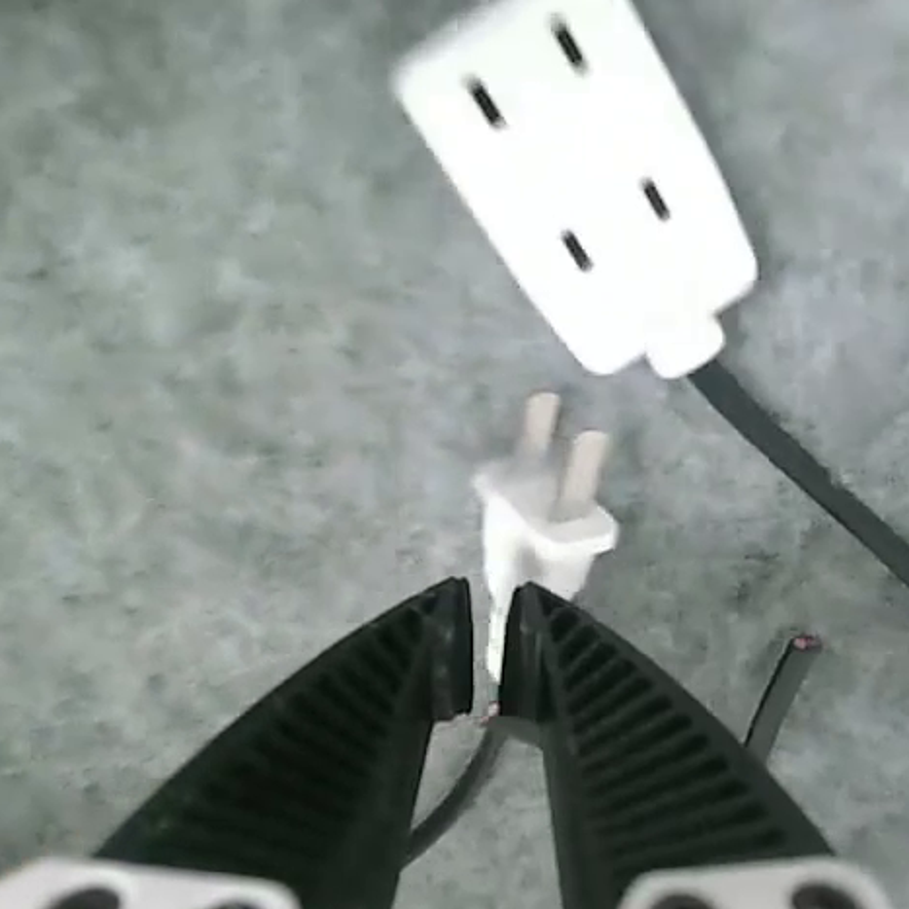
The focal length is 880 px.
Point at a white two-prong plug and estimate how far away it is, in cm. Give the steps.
Position in the image: (547, 526)
Opposite edges: (483, 539), (615, 529)
Size in pixels = sqrt((615 - 483)^2 + (539 - 529)^2) = 132 px
Real size ≈ 2.3 cm
Depth = focal length * real size / size in pixels = 880 * 2.3 / 132 = 15.3 cm
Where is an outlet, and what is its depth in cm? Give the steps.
Position in the image: (547, 108)
Opposite edges: (495, 245), (691, 119)
Size in pixels = sqrt((691 - 495)^2 + (245 - 119)^2) = 233 px
Real size ≈ 3.0 cm
Depth = focal length * real size / size in pixels = 880 * 3.0 / 233 = 11.3 cm
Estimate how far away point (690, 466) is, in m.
0.151
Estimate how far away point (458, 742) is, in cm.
17.2
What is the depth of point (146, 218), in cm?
13.2
